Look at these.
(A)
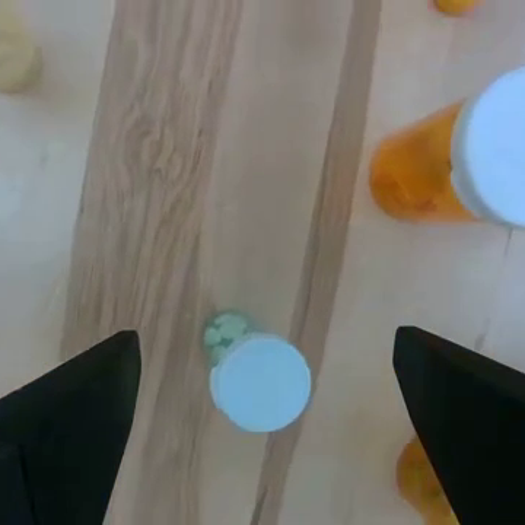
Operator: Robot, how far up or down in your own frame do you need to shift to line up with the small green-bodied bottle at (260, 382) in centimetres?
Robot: down 1.3 cm
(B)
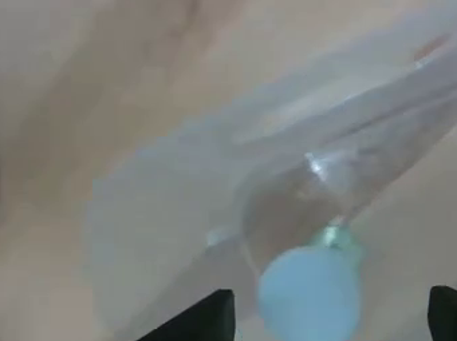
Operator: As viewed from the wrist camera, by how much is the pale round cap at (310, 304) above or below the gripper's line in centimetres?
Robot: up 0.3 cm
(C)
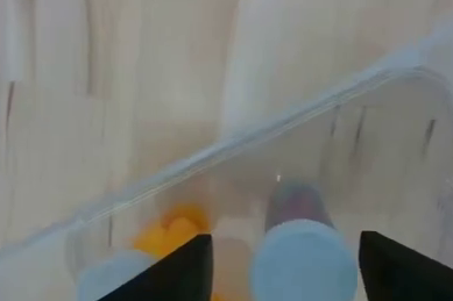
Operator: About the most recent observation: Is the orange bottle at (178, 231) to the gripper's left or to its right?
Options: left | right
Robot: left
